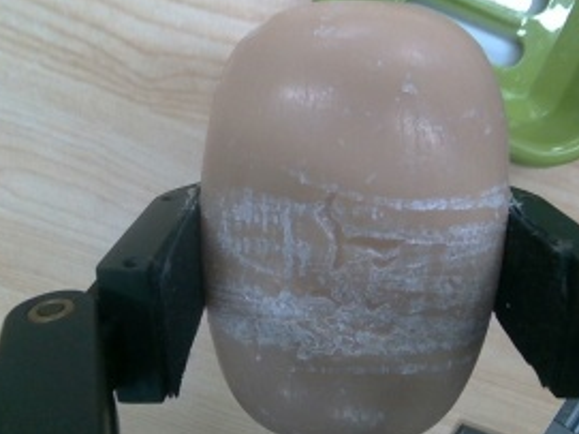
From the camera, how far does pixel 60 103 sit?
6.68 inches

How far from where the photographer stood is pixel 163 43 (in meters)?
0.160

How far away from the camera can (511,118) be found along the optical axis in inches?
5.74

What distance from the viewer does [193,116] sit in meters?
0.168

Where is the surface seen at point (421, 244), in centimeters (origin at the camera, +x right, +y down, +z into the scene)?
(2.1, 0.4, 7.4)

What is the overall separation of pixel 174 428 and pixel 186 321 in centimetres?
16.1

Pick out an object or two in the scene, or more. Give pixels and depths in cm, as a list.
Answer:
- green soap dish (550, 33): 14.0 cm

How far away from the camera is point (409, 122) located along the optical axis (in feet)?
0.226

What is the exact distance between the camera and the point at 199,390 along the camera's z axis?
209 mm

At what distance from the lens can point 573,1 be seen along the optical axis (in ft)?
0.442

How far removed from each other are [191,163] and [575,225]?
0.131 m

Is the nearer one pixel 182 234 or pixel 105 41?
pixel 182 234

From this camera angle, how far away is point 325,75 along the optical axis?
6.9 cm

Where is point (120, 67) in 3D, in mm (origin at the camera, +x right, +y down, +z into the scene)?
(-59, -52, 164)

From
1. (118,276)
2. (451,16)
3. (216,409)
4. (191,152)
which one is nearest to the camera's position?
(118,276)

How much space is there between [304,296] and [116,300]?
0.095 feet

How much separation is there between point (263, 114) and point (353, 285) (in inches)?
1.22

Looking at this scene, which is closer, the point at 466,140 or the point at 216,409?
the point at 466,140
